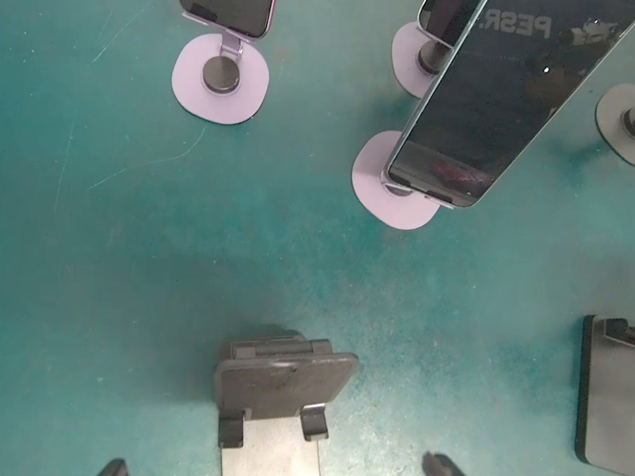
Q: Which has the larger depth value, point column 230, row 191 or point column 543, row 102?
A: Point column 230, row 191
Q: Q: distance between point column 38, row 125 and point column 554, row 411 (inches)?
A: 18.5in
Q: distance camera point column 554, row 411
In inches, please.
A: 12.8in
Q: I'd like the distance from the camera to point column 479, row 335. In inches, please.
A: 13.0in
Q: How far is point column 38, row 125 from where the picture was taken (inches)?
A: 11.5in
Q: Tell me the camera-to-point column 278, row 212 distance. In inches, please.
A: 12.5in
